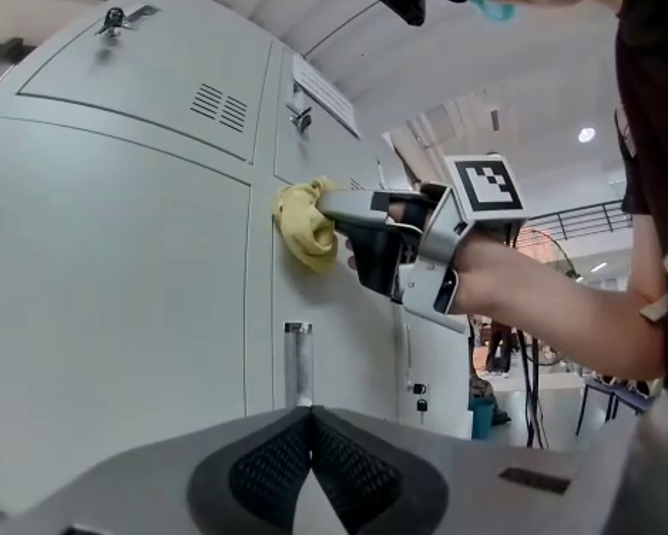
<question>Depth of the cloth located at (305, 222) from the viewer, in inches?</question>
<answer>7.9 in</answer>
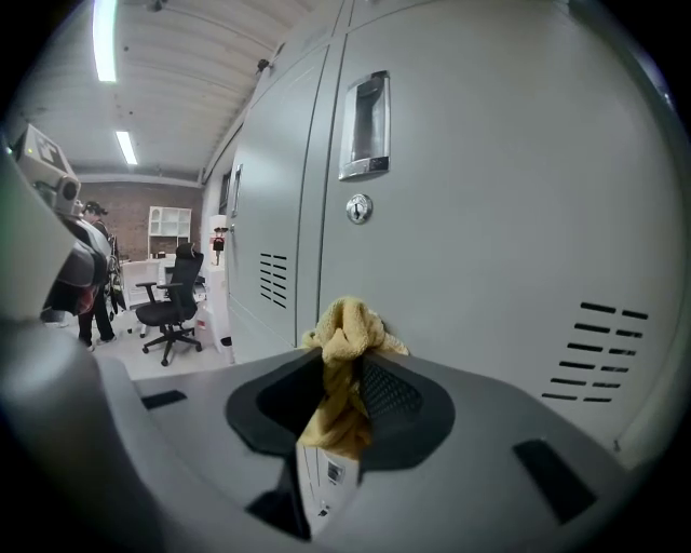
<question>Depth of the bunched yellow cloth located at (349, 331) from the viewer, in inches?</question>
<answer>4.2 in</answer>
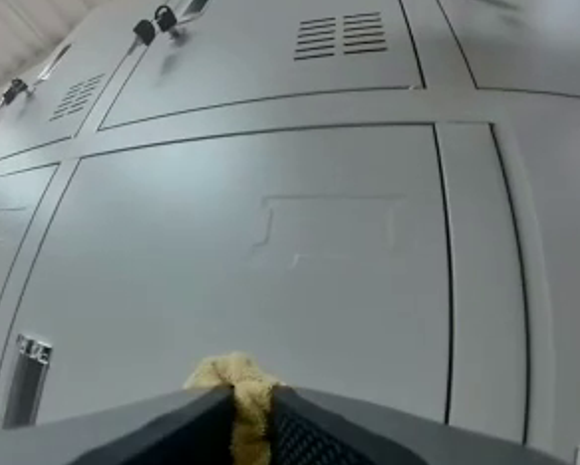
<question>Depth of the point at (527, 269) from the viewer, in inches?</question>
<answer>4.3 in</answer>
